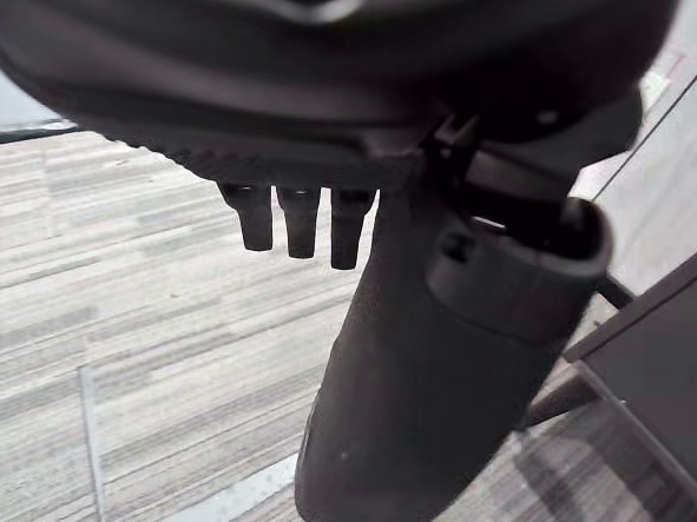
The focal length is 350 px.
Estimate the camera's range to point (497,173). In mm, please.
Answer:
The depth is 66 millimetres.
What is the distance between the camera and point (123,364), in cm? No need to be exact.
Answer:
Maybe 60 centimetres.
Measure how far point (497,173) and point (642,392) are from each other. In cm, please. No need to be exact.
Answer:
Just about 44 centimetres.
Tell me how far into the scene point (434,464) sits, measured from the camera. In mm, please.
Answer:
Close to 95 millimetres.
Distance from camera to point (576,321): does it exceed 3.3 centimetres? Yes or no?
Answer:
Yes.
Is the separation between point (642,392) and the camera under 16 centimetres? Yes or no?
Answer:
No.
